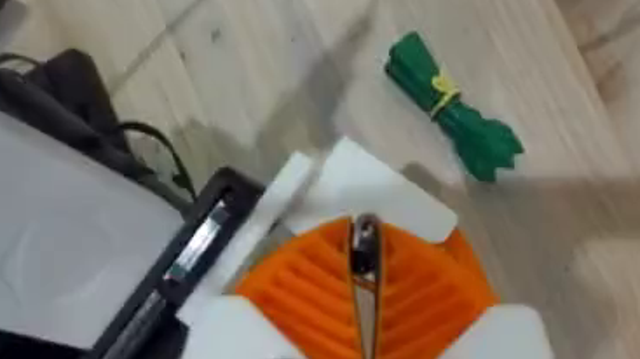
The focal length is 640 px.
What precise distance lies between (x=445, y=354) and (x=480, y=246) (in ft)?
0.819

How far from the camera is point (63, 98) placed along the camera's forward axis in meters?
0.444

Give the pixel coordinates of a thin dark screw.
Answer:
(361, 244)

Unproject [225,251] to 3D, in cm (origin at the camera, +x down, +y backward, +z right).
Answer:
(2.5, -21.8, -3.2)

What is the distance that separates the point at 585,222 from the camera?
14.47 inches

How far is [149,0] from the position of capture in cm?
44.0

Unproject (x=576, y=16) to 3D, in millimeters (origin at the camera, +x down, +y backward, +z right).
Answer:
(-96, -371, 151)

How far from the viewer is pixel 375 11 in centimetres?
40.1

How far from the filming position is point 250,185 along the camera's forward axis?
222 millimetres

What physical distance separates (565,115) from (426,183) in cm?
9.1

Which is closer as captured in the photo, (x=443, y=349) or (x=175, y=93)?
(x=443, y=349)

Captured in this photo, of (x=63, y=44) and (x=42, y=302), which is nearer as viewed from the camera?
(x=42, y=302)

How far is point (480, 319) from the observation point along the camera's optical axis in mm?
154

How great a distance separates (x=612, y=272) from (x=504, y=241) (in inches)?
2.53

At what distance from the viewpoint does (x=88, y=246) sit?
200mm

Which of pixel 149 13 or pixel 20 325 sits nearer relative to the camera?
pixel 20 325

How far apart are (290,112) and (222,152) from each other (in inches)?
2.09

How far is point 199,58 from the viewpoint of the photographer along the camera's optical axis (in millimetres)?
430
